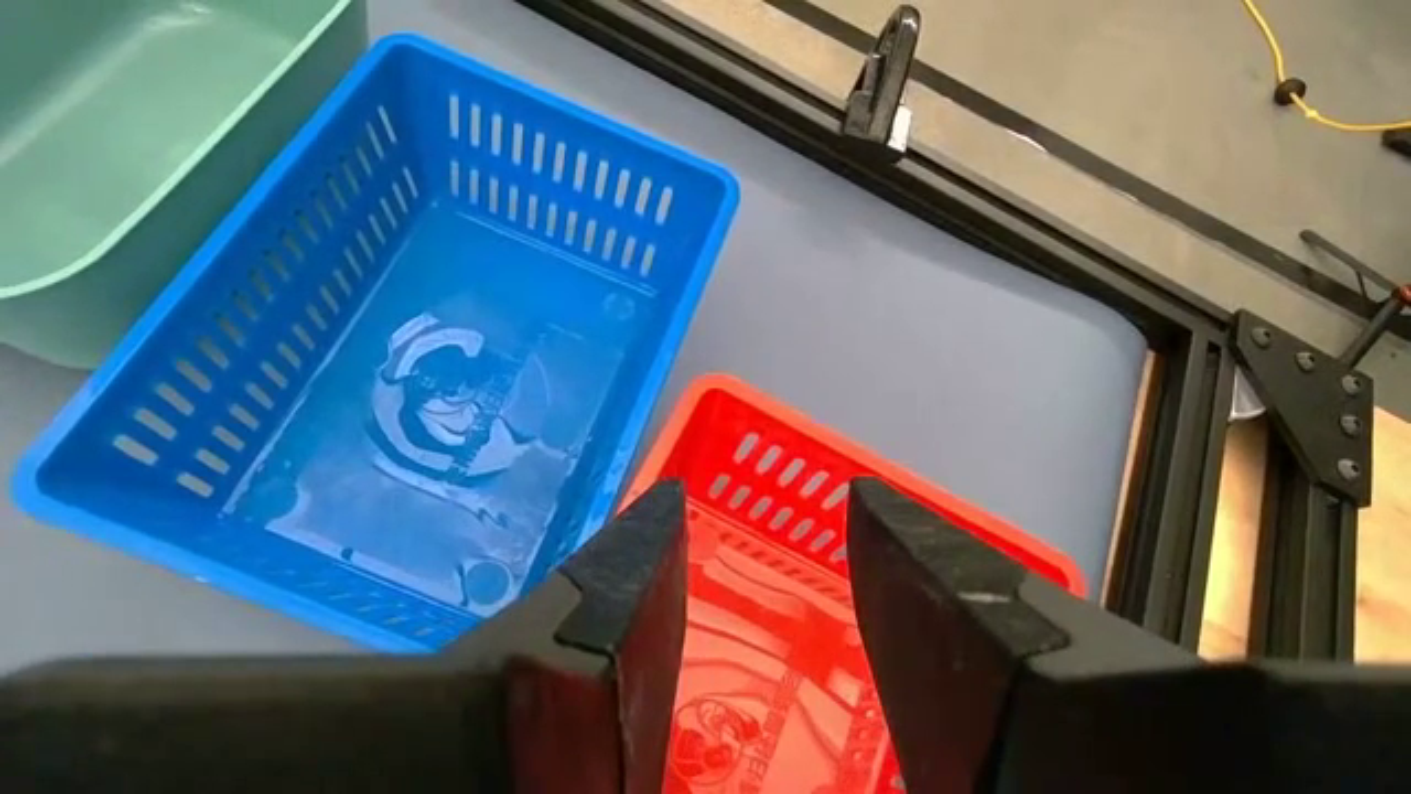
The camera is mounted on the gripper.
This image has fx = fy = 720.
Input: Width of the blue basket at <345, 437> please.
Output: 11.1 centimeters
Input: Which is closer to where the photo was taken from, the red basket at <777, 726> or the green tray at <159, 89>?
Output: the red basket
